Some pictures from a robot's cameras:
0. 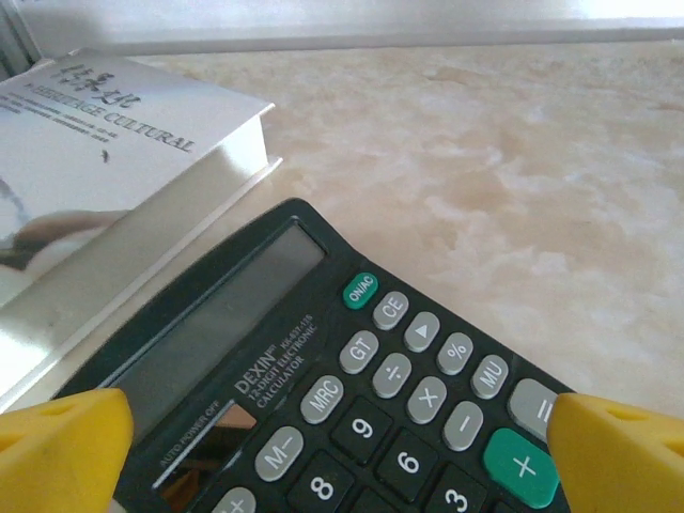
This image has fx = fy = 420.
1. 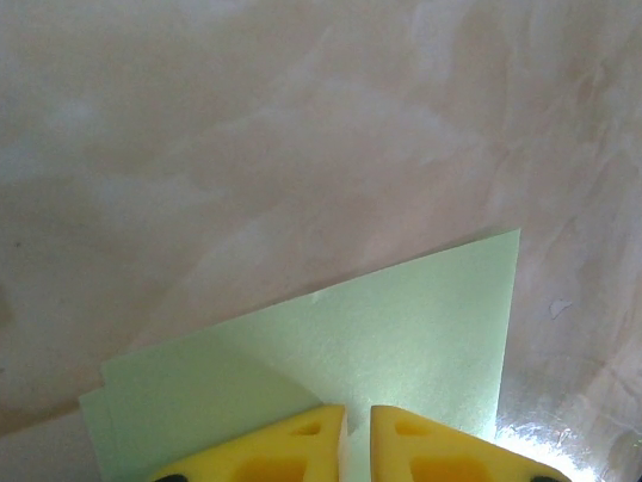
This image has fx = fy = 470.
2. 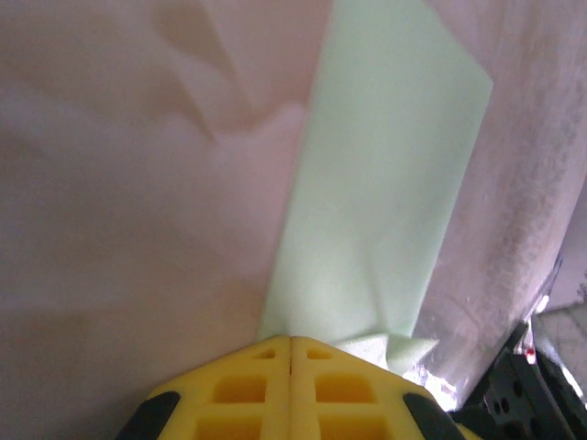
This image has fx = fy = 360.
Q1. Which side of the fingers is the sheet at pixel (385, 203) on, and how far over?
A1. Right by 2.9 cm

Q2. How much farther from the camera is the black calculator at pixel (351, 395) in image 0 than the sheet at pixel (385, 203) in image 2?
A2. 3.2 cm

